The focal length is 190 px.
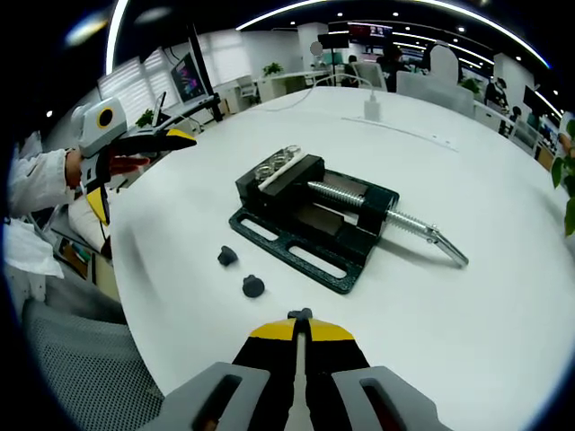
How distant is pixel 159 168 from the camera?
41.2 cm

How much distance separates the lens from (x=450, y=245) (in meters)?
0.12

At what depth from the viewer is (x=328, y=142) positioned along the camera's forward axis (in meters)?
0.32

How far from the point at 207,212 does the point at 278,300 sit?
0.16 m

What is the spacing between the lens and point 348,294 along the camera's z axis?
0.462 ft

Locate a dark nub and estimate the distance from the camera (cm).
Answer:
(301,312), 12.6 cm

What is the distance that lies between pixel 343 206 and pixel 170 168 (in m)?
0.44

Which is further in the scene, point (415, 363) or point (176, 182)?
point (176, 182)

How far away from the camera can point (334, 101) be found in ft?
1.82

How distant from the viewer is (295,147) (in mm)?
200

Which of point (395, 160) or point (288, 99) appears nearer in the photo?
point (395, 160)

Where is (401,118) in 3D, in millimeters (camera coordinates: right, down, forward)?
(288, -307, 404)

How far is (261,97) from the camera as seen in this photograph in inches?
127.39

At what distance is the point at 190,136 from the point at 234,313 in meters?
0.23

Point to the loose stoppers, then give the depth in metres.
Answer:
[226,256], 0.170 metres

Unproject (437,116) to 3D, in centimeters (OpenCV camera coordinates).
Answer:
(48.8, -39.4, 44.1)

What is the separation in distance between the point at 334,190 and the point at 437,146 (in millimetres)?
307

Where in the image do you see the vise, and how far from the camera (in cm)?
(314, 211), 17.1 cm

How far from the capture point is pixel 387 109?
1.538ft

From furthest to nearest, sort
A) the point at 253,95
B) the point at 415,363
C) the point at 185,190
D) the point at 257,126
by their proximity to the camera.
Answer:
the point at 253,95
the point at 257,126
the point at 185,190
the point at 415,363
